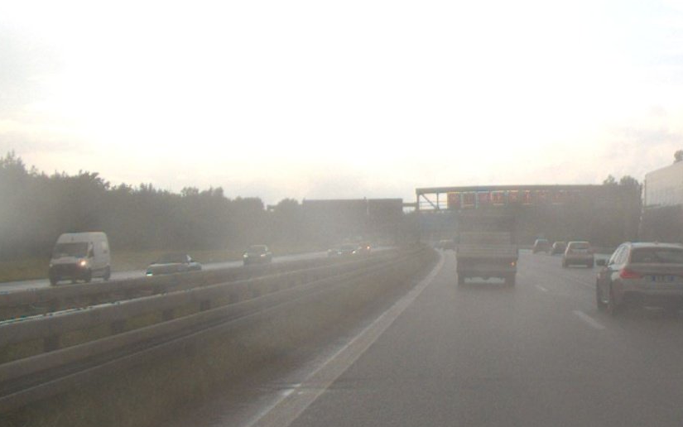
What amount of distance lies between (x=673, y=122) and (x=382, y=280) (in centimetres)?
978

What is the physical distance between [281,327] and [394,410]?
7645 millimetres

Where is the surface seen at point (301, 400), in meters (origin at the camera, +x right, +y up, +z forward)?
(-0.35, -1.61, 12.20)

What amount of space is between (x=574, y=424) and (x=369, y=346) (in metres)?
8.30

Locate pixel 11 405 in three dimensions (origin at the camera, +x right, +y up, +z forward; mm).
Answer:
(-2407, -1348, 10199)

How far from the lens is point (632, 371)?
14228mm

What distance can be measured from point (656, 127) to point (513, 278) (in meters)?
9.11

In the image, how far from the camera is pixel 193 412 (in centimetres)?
1117

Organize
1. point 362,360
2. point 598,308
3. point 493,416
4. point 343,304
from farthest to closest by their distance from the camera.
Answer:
point 343,304
point 598,308
point 362,360
point 493,416

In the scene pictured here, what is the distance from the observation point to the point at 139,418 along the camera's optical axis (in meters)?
10.5

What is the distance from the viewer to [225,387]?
43.3 ft

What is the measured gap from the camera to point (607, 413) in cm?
1100

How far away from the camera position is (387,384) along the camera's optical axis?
1339cm

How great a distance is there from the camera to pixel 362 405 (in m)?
11.9

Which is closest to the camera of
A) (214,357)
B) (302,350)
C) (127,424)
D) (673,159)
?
(127,424)

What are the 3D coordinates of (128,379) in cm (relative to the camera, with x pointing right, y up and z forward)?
(-182, -137, 1184)

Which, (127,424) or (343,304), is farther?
(343,304)

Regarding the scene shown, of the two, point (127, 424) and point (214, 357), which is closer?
point (127, 424)

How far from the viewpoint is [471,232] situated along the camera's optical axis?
44.8 meters

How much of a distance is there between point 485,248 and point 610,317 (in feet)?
58.2

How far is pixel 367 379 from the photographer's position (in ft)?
45.6

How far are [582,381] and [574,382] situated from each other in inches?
13.3

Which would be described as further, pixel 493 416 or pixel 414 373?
pixel 414 373
